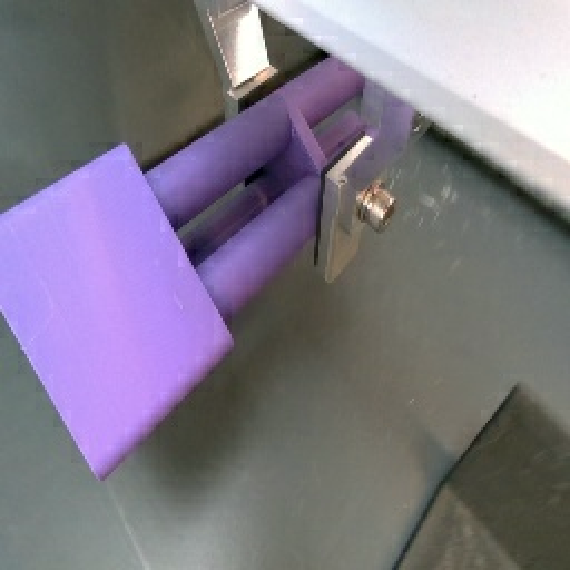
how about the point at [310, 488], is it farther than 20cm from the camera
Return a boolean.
False
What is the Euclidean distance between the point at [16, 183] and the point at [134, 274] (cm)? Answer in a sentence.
The 3D distance between the point at [16, 183] and the point at [134, 274] comes to 14.7cm.
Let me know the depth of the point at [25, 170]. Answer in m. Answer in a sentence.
The z-distance from the camera to the point at [25, 170] is 0.185m.
